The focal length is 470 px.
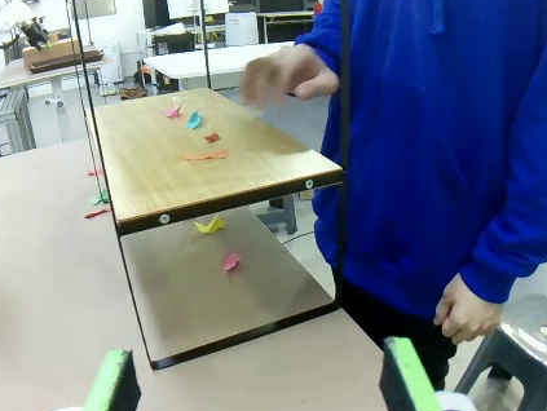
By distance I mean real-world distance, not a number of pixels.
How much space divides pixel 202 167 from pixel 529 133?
0.321 meters

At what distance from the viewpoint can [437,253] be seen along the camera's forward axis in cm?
53.8

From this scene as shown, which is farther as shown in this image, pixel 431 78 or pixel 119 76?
pixel 119 76

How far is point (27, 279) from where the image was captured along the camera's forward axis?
0.550 meters

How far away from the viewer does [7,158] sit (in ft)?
3.202

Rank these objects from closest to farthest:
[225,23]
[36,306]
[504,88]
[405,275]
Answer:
1. [504,88]
2. [36,306]
3. [405,275]
4. [225,23]

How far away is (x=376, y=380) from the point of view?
0.400m

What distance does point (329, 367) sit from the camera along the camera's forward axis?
0.419 metres

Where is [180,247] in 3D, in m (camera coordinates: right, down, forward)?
(-0.124, 0.056, 0.614)

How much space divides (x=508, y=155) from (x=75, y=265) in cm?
54.2

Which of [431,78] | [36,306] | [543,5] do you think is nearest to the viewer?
[543,5]

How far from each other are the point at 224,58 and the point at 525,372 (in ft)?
5.887

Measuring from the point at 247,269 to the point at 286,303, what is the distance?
0.080 meters

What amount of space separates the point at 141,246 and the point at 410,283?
0.365 meters

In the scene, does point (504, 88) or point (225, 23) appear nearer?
point (504, 88)

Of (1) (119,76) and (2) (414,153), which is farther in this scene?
(1) (119,76)

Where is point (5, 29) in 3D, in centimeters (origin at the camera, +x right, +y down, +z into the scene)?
(-136.4, -93.0, 201.4)

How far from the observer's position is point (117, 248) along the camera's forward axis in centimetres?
61.3

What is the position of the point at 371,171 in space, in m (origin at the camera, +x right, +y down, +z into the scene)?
(0.122, -0.043, 0.570)

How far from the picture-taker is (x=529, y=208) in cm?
42.1

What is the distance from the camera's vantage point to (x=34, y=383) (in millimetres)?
393

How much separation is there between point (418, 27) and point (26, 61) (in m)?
2.326

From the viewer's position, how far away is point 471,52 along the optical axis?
41.3 centimetres
